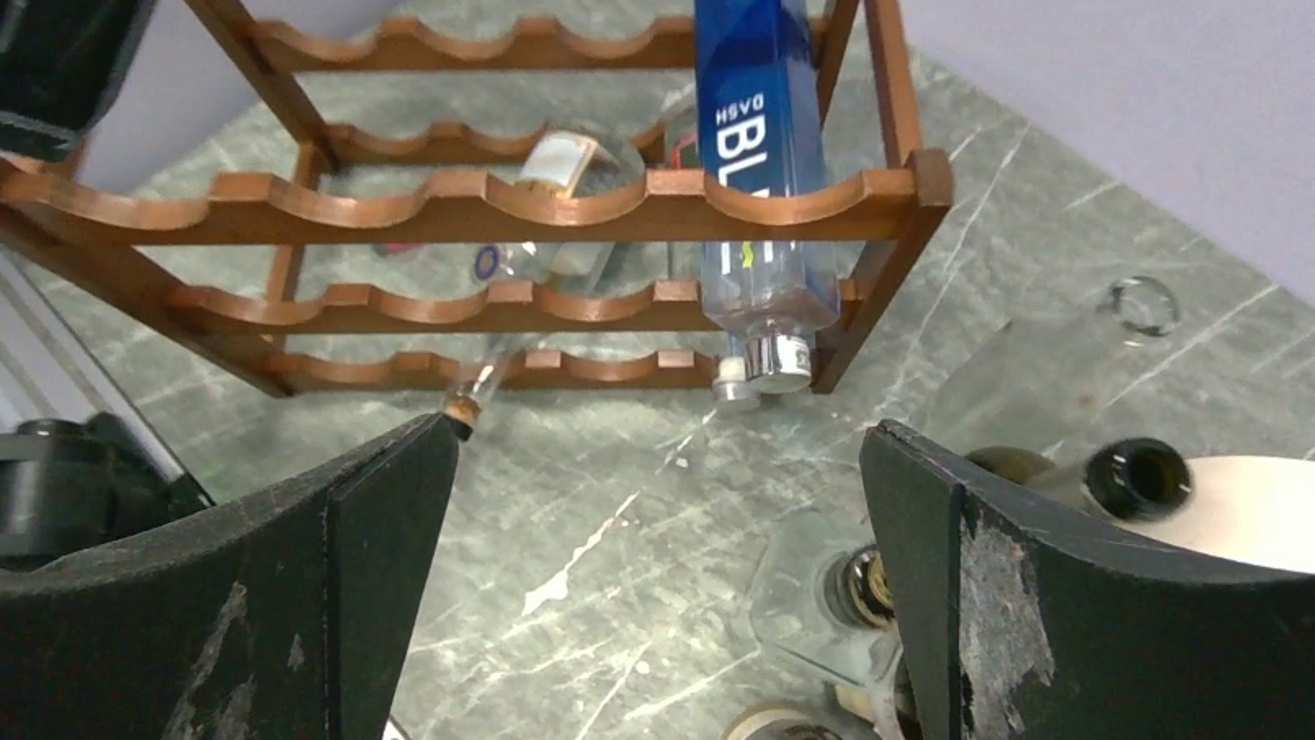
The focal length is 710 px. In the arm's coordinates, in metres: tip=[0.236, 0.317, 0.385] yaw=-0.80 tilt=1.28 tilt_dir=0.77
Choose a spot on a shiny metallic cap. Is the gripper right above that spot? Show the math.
Shiny metallic cap: pixel (780, 355)
Spot straight below the gripper: (672, 584)
Offset right in the picture ≈ 0.055 m
Offset up in the picture ≈ 0.097 m
Picture right, in the arm's axes = (cos(yaw), sin(yaw)) = (cos(-0.80), sin(-0.80)) = (0.697, -0.717)
Picture up, in the arm's axes = (-sin(yaw), cos(yaw)) = (0.717, 0.697)
Move = offset right × picture right + offset up × picture up = 0.055 × (0.697, -0.717) + 0.097 × (0.717, 0.697) = (0.108, 0.028) m
Target = tip + move = (0.236, 0.317) + (0.108, 0.028) = (0.344, 0.345) m
Distance to move = √(0.108² + 0.028²) = 0.112 m
Lined up (within 0.02 m)? 0.112 ≥ 0.02, so no
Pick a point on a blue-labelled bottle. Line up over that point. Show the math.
Blue-labelled bottle: pixel (770, 294)
Spot straight below the gripper: (672, 584)
Offset right in the picture ≈ 0.050 m
Offset up in the picture ≈ 0.124 m
Picture right, in the arm's axes = (cos(yaw), sin(yaw)) = (cos(-0.80), sin(-0.80)) = (0.697, -0.717)
Picture up, in the arm's axes = (-sin(yaw), cos(yaw)) = (0.717, 0.697)
Move = offset right × picture right + offset up × picture up = 0.050 × (0.697, -0.717) + 0.124 × (0.717, 0.697) = (0.124, 0.051) m
Target = tip + move = (0.236, 0.317) + (0.124, 0.051) = (0.360, 0.368) m
Distance to move = √(0.124² + 0.051²) = 0.134 m
Lined up to begin with (within 0.02 m)? 0.134 ≥ 0.02, so no
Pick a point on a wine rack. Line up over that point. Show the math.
Wine rack: pixel (72, 226)
Spot straight below the gripper: (672, 584)
Offset right in the picture ≈ -0.274 m
Offset up in the picture ≈ 0.133 m
Picture right, in the arm's axes = (cos(yaw), sin(yaw)) = (cos(-0.80), sin(-0.80)) = (0.697, -0.717)
Picture up, in the arm's axes = (-sin(yaw), cos(yaw)) = (0.717, 0.697)
Move = offset right × picture right + offset up × picture up = -0.274 × (0.697, -0.717) + 0.133 × (0.717, 0.697) = (-0.096, 0.289) m
Target = tip + move = (0.236, 0.317) + (-0.096, 0.289) = (0.140, 0.606) m
Distance to move = √((-0.096)² + 0.289²) = 0.305 m
Lined up to begin with (within 0.02 m)? 0.305 ≥ 0.02, so no
